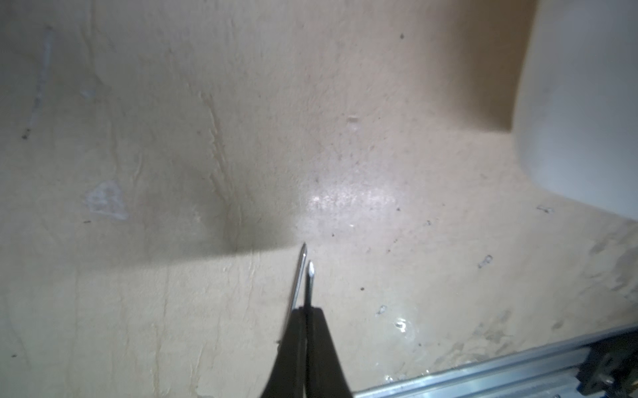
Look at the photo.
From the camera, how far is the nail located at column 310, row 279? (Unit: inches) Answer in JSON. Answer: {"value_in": 5.2}
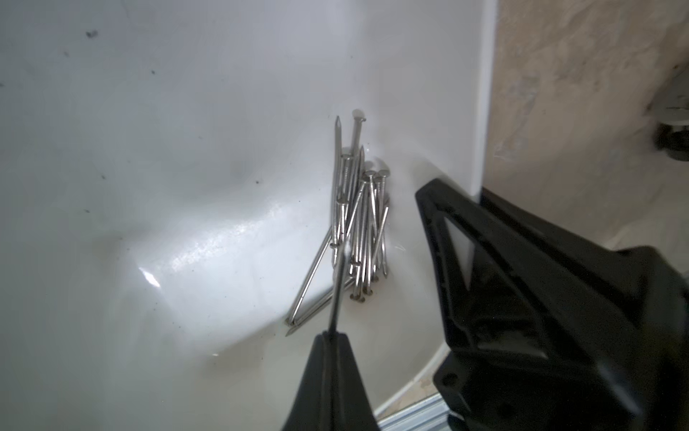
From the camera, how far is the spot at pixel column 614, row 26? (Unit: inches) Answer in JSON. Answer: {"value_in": 6.7}
